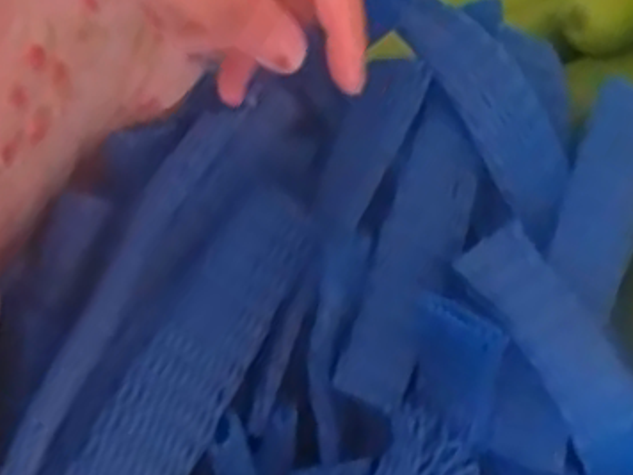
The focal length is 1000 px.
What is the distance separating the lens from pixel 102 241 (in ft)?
1.59

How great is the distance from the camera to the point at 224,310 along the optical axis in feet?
1.65

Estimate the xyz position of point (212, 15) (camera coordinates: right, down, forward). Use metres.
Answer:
(-0.035, -0.075, 0.335)

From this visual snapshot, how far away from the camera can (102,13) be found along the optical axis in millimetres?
475

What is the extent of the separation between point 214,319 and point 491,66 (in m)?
0.23

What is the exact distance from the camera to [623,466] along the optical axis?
56.7 cm

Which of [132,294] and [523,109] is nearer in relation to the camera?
[132,294]

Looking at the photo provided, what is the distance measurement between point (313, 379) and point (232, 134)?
14.0 cm

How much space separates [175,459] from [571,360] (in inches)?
9.28

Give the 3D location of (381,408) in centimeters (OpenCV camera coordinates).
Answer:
(3.6, 9.4, 55.6)

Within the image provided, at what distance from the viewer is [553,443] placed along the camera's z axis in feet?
1.86

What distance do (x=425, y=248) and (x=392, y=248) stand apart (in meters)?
0.02

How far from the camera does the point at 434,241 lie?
1.928 feet

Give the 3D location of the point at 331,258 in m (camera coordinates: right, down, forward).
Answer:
(0.008, 0.012, 0.551)

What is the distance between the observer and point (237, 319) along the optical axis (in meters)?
0.51

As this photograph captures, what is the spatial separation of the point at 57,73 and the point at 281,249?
15.1 centimetres

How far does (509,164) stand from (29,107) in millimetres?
282

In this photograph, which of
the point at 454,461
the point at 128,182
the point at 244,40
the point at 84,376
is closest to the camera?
the point at 244,40

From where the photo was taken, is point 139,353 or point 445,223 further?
point 445,223

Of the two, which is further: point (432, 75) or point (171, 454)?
point (432, 75)

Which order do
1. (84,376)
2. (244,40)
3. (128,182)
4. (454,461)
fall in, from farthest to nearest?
(454,461)
(128,182)
(84,376)
(244,40)

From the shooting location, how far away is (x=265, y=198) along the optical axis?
0.56 m

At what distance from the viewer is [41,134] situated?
0.49m
